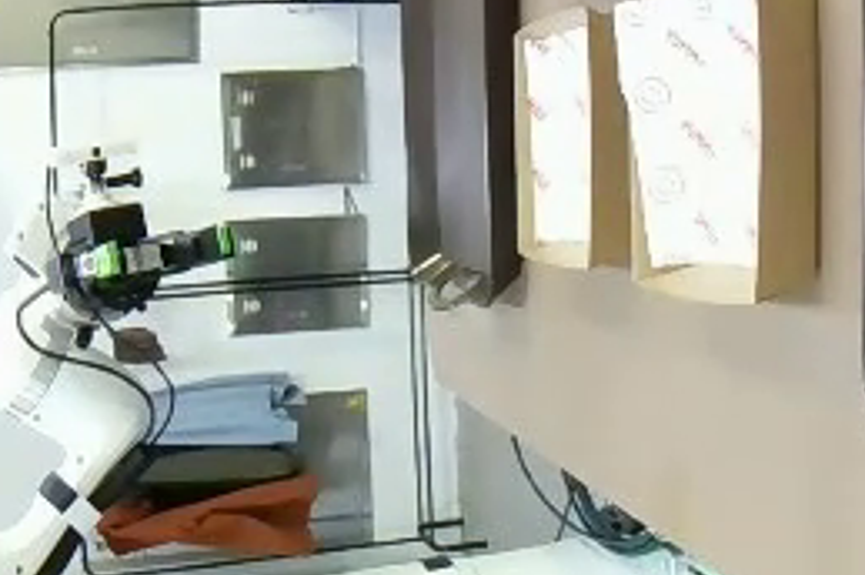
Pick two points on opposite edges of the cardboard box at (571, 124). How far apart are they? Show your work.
Real size: about 14.9 cm
Opposite edges: (567, 11), (576, 265)
Apparent size = sqrt((576 - 567)^2 + (265 - 11)^2) = 254 px
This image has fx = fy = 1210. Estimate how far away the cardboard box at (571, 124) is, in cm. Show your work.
Distance = focal length * real size / apparent size = 1210 * 14.9 / 254 = 71.0 cm
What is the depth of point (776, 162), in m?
0.467
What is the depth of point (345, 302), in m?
4.426
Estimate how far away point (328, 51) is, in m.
4.289
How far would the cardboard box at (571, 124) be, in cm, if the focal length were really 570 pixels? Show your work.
Distance = focal length * real size / apparent size = 570 * 14.9 / 254 = 33.4 cm
